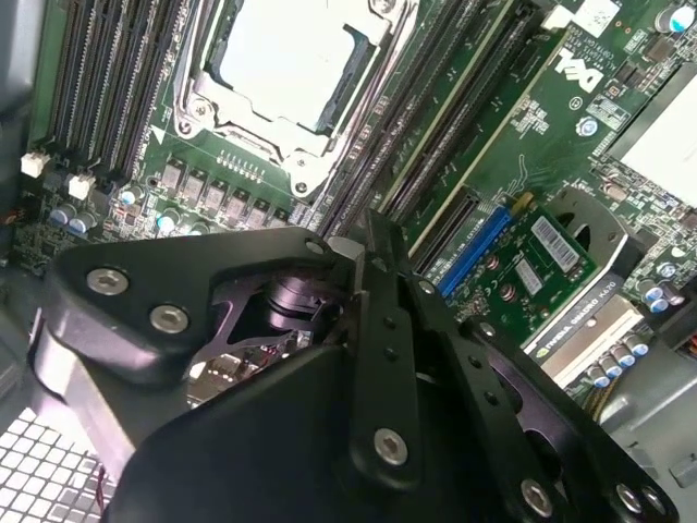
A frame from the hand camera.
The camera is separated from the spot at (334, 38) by 6.3 in.
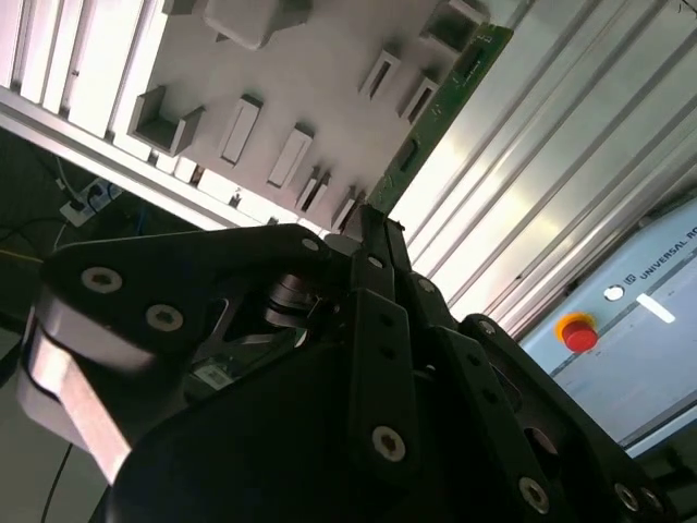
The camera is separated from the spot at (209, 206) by 16.0 in.
